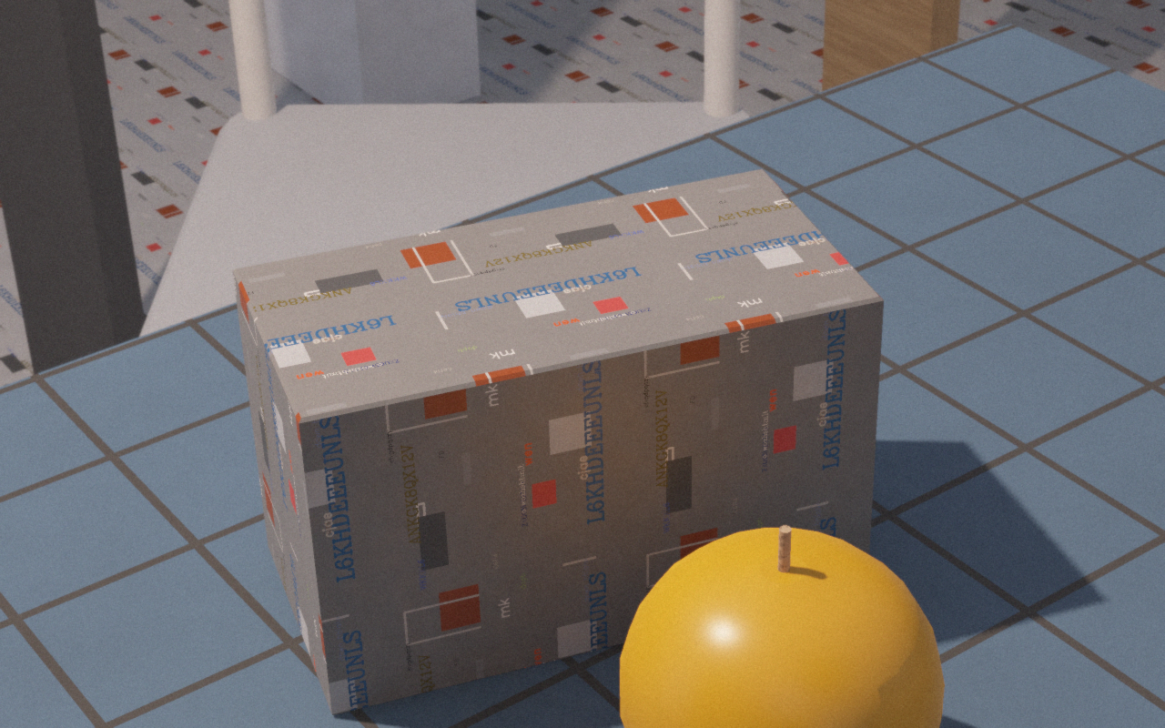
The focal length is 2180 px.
Guess how far pixel x=1035, y=177 is from the lens.
A) 72 cm
B) 139 cm

A

How far would I have to move to get from the box at x=548, y=422 to pixel x=51, y=223 in a straight line?
A) 277 cm
B) 156 cm

B

Which is closer to the camera if you compare pixel x=641, y=267 and pixel x=51, y=223?
A) pixel x=641, y=267
B) pixel x=51, y=223

A

Estimate how far from the lens pixel x=696, y=368 is.
A) 49 cm
B) 29 cm

A

